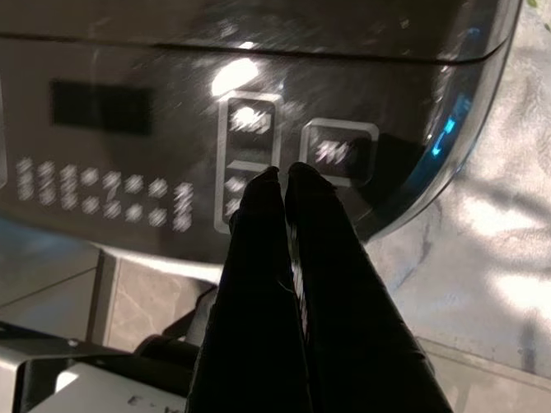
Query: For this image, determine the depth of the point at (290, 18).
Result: Depth: 156mm.
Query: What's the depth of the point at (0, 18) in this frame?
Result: Somewhere near 187mm.
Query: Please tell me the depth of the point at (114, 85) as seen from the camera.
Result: 178mm from the camera.
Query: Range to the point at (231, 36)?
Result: The point at (231, 36) sits about 162mm away.
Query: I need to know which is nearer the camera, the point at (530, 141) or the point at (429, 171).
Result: The nearer one is the point at (429, 171).
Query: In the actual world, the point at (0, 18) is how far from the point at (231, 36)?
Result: ~92mm
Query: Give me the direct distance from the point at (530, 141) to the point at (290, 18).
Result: Around 211mm, point to point.
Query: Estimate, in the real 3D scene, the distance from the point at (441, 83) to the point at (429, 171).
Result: Just about 26mm.
